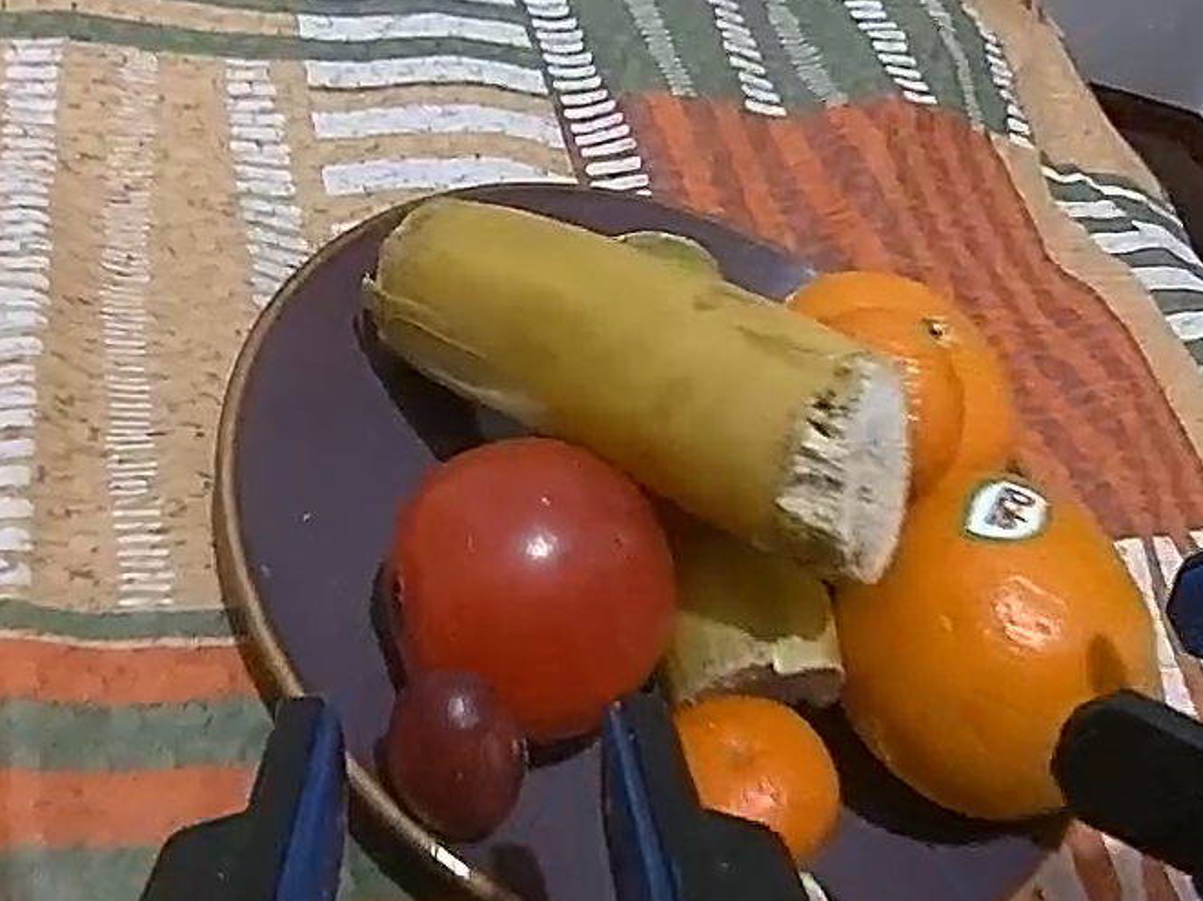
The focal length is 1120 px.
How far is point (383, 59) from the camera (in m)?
0.327
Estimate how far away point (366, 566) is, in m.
0.194
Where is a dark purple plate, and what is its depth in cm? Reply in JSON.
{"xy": [317, 441], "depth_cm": 20.5}
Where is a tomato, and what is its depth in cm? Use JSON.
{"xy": [530, 587], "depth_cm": 16.6}
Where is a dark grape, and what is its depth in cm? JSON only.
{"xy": [457, 750], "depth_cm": 15.1}
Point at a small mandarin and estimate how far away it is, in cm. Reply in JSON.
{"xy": [763, 769], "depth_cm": 16.7}
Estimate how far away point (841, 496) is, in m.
0.156
